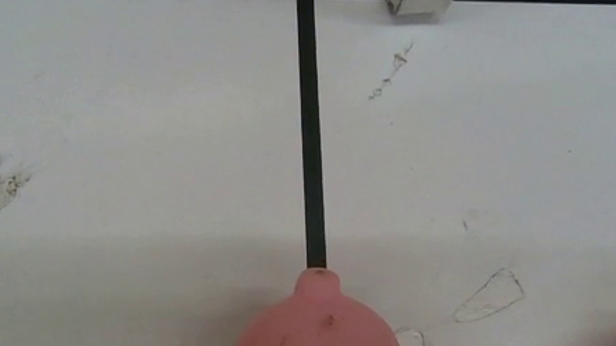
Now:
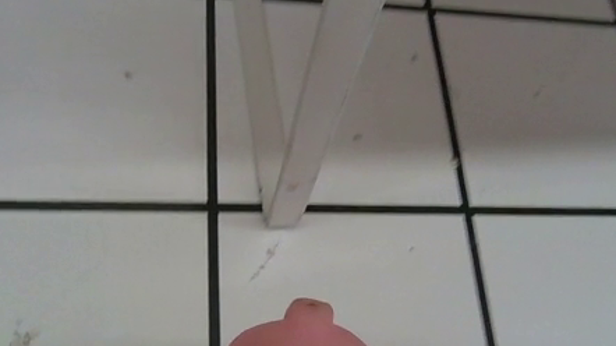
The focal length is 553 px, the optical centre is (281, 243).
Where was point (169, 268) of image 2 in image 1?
[237, 80]
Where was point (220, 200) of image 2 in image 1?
out of view
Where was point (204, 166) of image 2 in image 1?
out of view
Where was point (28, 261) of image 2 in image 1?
[15, 67]
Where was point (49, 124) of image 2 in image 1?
out of view
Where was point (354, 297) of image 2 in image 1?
[539, 131]
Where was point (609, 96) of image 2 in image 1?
out of view
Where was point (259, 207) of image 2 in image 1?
out of view
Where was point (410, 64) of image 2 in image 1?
out of view
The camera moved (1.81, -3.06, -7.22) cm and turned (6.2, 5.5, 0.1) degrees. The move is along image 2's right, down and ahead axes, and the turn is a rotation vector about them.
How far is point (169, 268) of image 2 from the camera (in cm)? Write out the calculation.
In image 1: (237, 80)
Lens distortion: small
Corrected for the turn = (237, 80) rotated by (-6.2, -5.5, -0.1) degrees = (185, 142)
Shift in y = 142 - 268 = -126 px
Pixels from centre = 142 - 243 = -101 px
Depth = (focal length × move down - pixels from centre × move ahead) / shift = (553 × (-3.06) - (-101) × (-7.22)) / (-126) = (-1692.18 - 729.22) / (-126) = -2421.4 / (-126) = 19.2 cm
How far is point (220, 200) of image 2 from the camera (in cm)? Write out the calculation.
In image 1: out of view, so can't triangulate
Depth ≈ 20.3 cm
